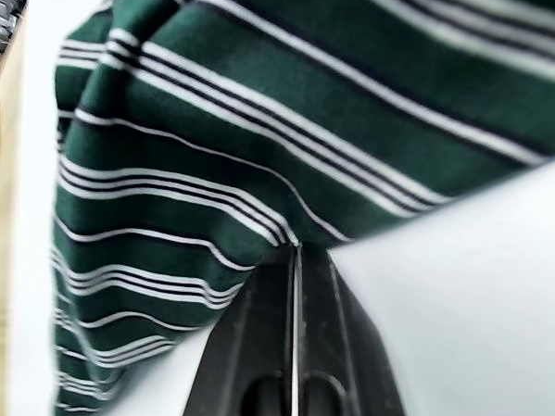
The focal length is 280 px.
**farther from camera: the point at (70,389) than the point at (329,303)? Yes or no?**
yes

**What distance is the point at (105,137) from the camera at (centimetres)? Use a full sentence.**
The estimated depth of the point at (105,137) from the camera is 8.3 centimetres.

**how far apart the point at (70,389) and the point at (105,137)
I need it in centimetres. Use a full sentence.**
The point at (105,137) lies at a distance from the point at (70,389) of about 14.0 centimetres.

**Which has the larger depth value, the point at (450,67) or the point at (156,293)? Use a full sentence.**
Depth comparison of the point at (450,67) and the point at (156,293): the farther is the point at (156,293).

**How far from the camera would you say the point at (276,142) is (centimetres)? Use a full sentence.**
The camera sees the point at (276,142) at a depth of 8.2 centimetres.

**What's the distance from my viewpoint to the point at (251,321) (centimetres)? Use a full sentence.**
From the lens, the point at (251,321) is about 6.1 centimetres away.

